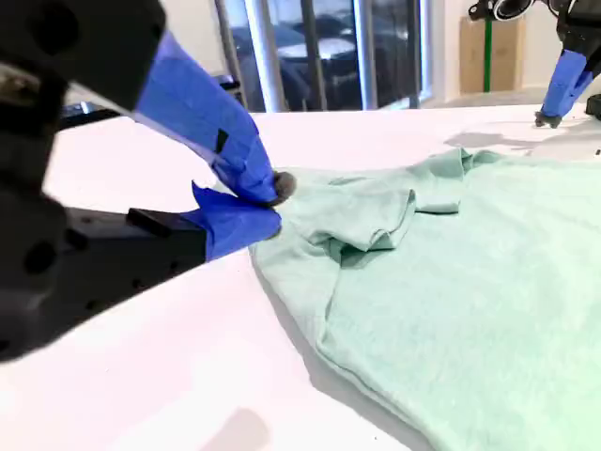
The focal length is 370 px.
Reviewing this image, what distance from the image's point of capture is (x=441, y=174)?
108mm
